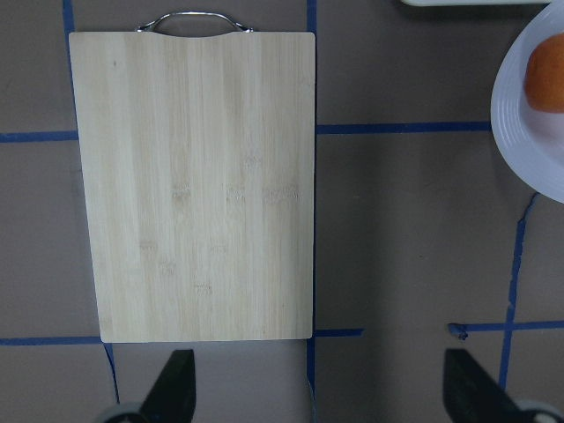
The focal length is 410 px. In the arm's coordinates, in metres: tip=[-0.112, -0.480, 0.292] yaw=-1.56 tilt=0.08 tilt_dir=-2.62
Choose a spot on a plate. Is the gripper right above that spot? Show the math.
Plate: at (530, 136)
Going straight down, the gripper lands at: (287, 219)
Offset right in the image ≈ 0.261 m
Offset up in the image ≈ 0.082 m
Image right, in the arm's axes = (cos(yaw), sin(yaw)) = (cos(-1.56), sin(-1.56)) = (0.011, -1.000)
Image up, in the arm's axes = (-sin(yaw), cos(yaw)) = (1.000, 0.011)
Move = offset right × image right + offset up × image up = 0.261 × (0.011, -1.000) + 0.082 × (1.000, 0.011) = (0.085, -0.260) m
Target = tip + move = (-0.112, -0.480) + (0.085, -0.260) = (-0.027, -0.740) m
Length of the move = √(0.085² + (-0.260)²) = 0.274 m
Lined up (within 0.02 m)? 0.274 ≥ 0.02, so no
